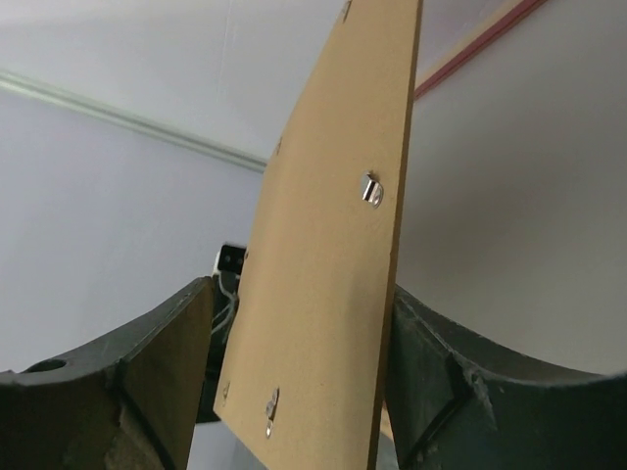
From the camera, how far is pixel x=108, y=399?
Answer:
I'd estimate 6.4cm.
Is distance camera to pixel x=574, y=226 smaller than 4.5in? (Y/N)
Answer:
N
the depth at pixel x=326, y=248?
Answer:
17.4cm.
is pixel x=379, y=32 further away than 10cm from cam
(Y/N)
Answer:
Y
